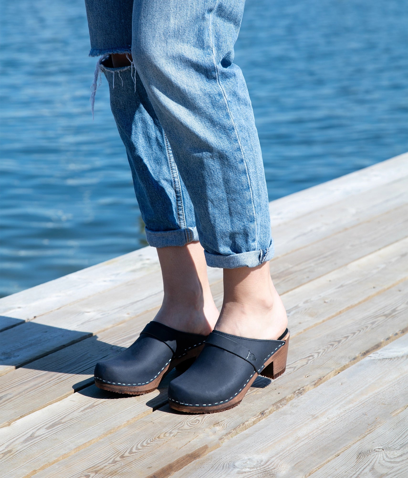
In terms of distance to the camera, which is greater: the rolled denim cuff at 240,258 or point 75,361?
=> point 75,361
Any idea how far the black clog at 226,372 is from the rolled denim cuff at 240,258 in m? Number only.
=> 0.20
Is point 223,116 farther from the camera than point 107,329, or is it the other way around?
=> point 107,329
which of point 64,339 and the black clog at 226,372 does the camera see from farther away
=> point 64,339
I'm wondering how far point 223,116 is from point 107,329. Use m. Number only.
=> 0.62
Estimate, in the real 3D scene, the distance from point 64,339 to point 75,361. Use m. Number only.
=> 0.11
